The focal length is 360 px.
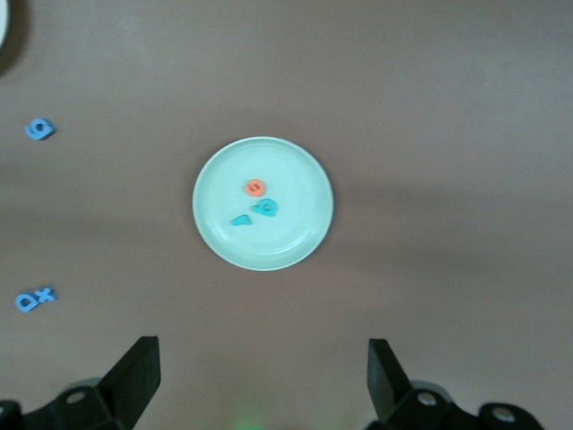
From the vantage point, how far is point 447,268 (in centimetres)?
56.4

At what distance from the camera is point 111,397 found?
0.370 ft

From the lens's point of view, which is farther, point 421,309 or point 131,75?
point 421,309

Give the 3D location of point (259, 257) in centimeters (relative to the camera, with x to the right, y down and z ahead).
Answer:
(-4.2, 6.6, 54.8)

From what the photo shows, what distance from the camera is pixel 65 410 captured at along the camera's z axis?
0.10 metres

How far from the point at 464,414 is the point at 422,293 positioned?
508mm

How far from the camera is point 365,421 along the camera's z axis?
65.3 centimetres

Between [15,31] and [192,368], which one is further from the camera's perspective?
[192,368]

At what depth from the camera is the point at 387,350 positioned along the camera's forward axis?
0.439ft

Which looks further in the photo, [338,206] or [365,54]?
[338,206]

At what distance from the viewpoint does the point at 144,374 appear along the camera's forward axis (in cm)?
13.5

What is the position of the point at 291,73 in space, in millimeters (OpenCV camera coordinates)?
(7, -193, 482)

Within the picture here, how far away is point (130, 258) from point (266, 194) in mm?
242

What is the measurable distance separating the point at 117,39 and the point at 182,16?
9.2cm

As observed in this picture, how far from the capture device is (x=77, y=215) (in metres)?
0.54

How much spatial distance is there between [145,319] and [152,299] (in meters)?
0.04

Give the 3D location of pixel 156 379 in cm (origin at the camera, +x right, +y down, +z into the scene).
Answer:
(-5.5, 6.9, 14.8)

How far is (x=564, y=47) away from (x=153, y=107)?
1.853 feet

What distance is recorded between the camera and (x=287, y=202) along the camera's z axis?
528mm

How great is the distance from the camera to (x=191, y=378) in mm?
627
